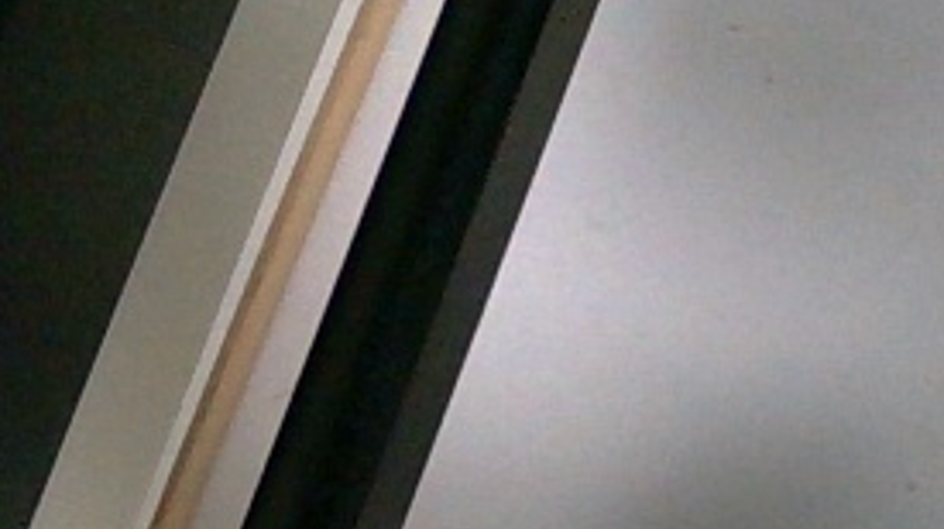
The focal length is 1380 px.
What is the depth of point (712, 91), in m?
0.266
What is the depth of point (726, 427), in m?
0.255
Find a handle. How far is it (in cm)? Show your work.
Location: (406, 338)
Edge pixels: (301, 378), (436, 429)
Apparent size = sqrt((436 - 301)^2 + (429 - 378)^2) = 144 px
True size: about 1.0 cm
Distance = focal length * true size / apparent size = 1380 * 1.0 / 144 = 9.6 cm
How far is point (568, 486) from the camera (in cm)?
25.9
